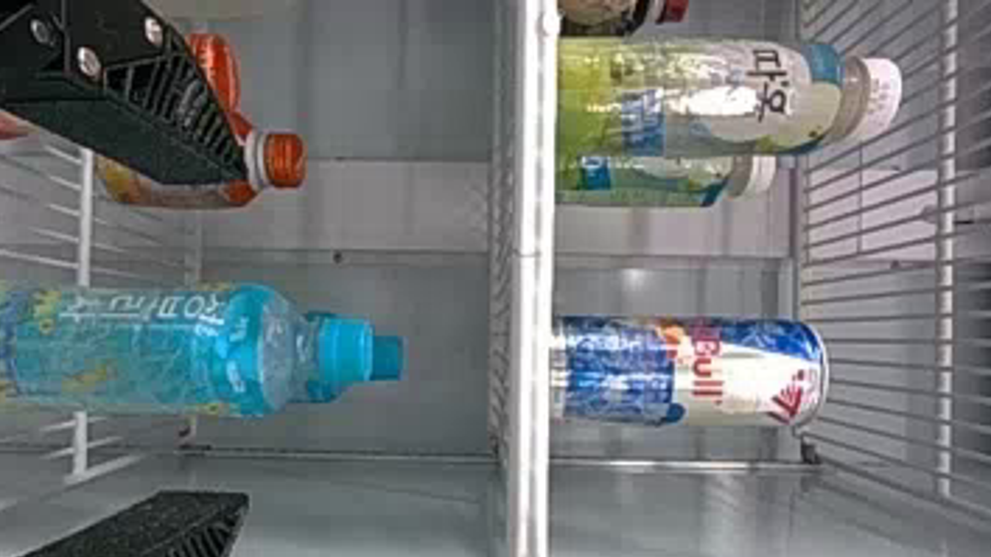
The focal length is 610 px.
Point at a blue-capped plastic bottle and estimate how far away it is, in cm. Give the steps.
Location: (211, 351)
Edge pixels: (163, 411), (166, 291)
Size in pixels = sqrt((166 - 163)**2 + (411 - 291)**2) = 120 px
Real size ~ 5.5 cm
Distance = focal length * real size / size in pixels = 610 * 5.5 / 120 = 28.0 cm
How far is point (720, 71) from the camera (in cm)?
28.2
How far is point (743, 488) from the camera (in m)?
0.460
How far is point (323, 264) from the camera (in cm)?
57.8
